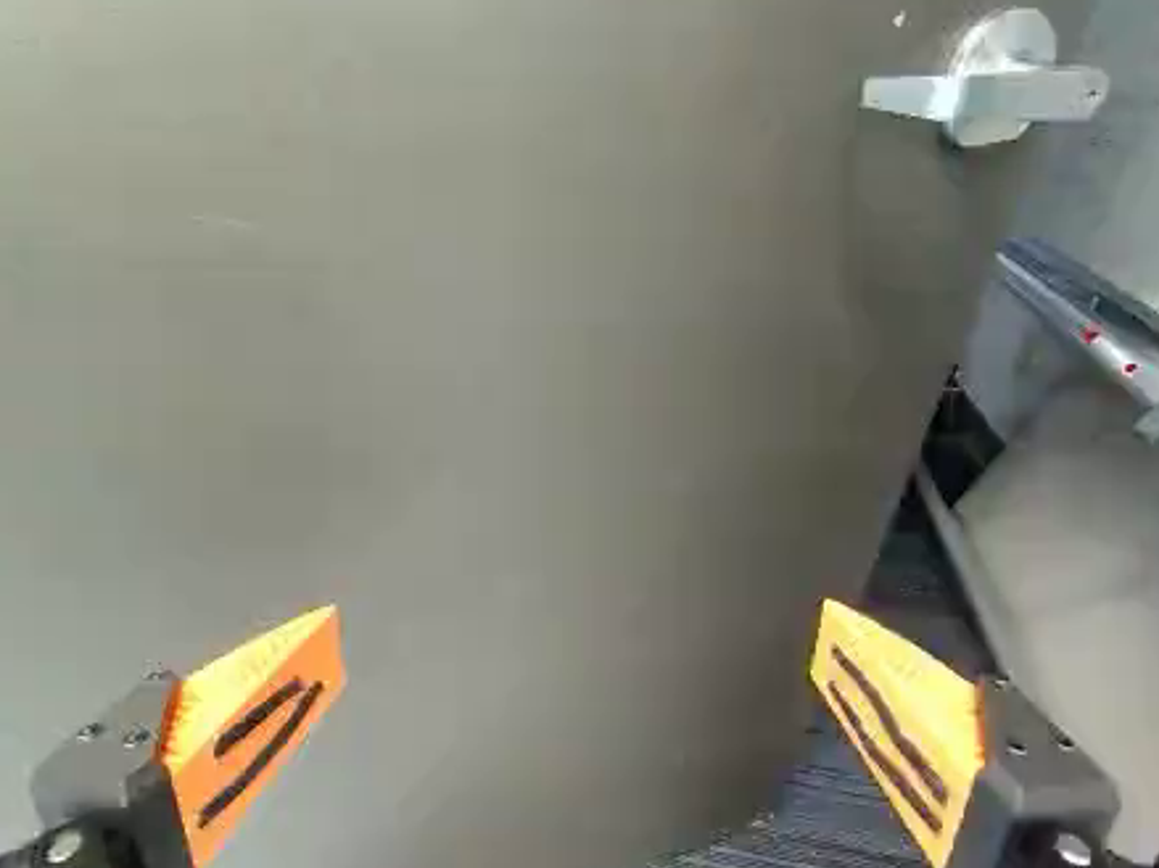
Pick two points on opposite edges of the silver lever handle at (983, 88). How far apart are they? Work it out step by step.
Actual size ≈ 7.7 cm
Opposite edges: (969, 34), (998, 141)
Apparent size = √((998 - 969)² + (141 - 34)²) = 111 px
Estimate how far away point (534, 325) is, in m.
0.412
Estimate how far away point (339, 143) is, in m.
0.321
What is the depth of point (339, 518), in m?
0.441
